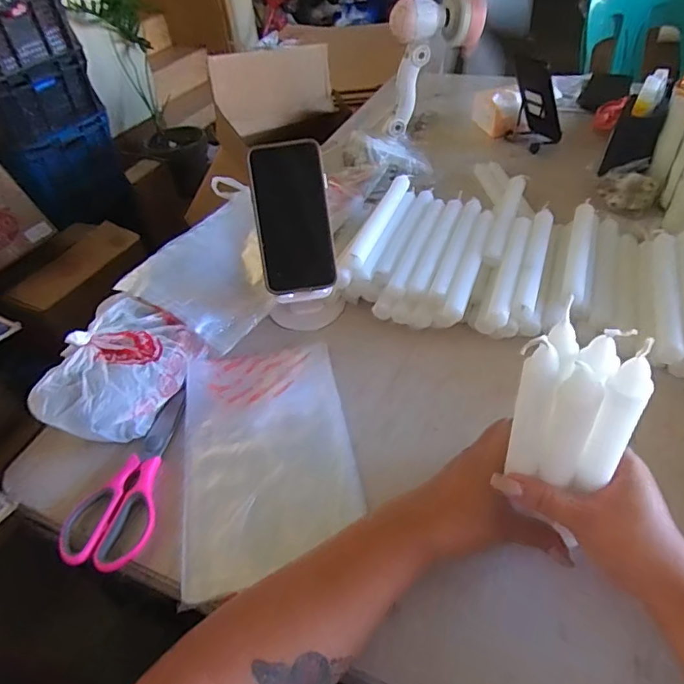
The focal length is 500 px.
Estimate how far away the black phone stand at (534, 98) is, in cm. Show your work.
Edge pixels: (537, 58), (535, 154)
Real size parallel to the image plane ~ 15.8 cm
Size in pixels = sqrt((537 - 535)**2 + (154 - 58)**2) = 96 px
Distance = focal length * real size / size in pixels = 500 * 15.8 / 96 = 82.3 cm
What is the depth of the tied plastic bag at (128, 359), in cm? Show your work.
Edge pixels: (164, 310), (69, 434)
Real size parallel to the image plane ~ 15.6 cm
Size in pixels = sqrt((164 - 69)**2 + (434 - 310)**2) = 156 px
Distance = focal length * real size / size in pixels = 500 * 15.6 / 156 = 50.0 cm
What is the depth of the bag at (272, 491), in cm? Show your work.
Edge pixels: (236, 356), (236, 592)
Real size parallel to the image plane ~ 22.3 cm
Size in pixels = 592 - 356 = 236 px
Distance = focal length * real size / size in pixels = 500 * 22.3 / 236 = 47.2 cm
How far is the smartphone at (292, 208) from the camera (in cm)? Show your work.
Edge pixels: (282, 142), (304, 293)
Real size parallel to the image plane ~ 16.5 cm
Size in pixels = sqrt((304 - 282)**2 + (293 - 142)**2) = 153 px
Distance = focal length * real size / size in pixels = 500 * 16.5 / 153 = 53.9 cm
